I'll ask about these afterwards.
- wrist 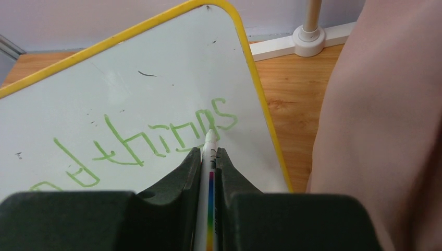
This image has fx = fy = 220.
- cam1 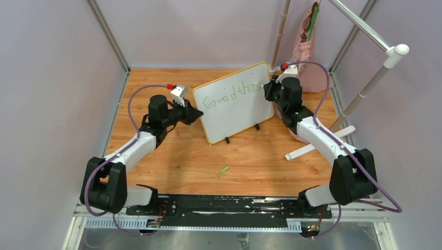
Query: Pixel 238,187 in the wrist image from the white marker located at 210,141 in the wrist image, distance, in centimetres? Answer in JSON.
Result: {"value_cm": 7.6}
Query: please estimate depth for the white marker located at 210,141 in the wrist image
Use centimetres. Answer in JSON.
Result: {"value_cm": 15.8}
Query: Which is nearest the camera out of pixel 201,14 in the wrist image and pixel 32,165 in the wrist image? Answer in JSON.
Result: {"value": "pixel 201,14 in the wrist image"}
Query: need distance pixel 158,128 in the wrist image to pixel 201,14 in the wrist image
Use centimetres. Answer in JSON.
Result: {"value_cm": 9.7}
